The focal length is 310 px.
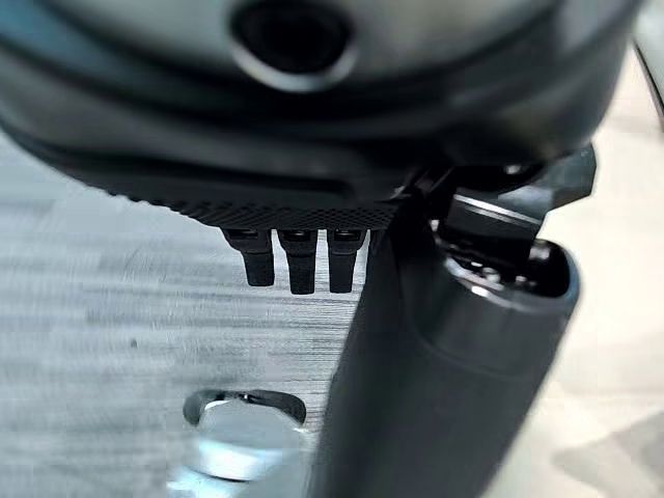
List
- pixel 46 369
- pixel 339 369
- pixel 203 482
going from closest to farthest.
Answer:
pixel 339 369
pixel 203 482
pixel 46 369

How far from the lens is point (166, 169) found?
6.1 cm

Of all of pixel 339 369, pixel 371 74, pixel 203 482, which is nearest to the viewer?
pixel 371 74

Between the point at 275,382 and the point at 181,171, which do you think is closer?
the point at 181,171

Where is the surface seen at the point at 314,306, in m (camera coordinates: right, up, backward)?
(-0.062, -0.088, -0.604)

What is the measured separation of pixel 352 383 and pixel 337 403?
13 millimetres

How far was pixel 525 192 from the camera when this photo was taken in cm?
6.0

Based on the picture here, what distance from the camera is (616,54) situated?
76 millimetres

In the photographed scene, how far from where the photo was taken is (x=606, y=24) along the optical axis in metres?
0.060

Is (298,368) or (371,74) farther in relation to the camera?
(298,368)

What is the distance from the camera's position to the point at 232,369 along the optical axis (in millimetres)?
557

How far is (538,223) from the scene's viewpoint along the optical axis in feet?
0.206

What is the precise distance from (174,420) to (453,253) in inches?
24.06

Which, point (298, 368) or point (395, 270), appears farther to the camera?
point (298, 368)

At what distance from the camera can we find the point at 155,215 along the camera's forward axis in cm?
60.3

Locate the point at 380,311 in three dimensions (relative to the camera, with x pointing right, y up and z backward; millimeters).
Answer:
(7, -11, -70)

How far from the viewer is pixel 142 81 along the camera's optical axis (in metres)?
0.050

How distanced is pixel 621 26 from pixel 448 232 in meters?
0.078

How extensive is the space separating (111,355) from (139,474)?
0.197 m

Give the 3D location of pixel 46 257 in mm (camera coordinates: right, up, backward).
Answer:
(-537, 6, -558)

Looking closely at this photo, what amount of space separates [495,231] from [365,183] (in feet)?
0.091

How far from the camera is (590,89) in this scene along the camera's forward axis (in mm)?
58

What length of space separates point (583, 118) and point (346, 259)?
0.092 metres
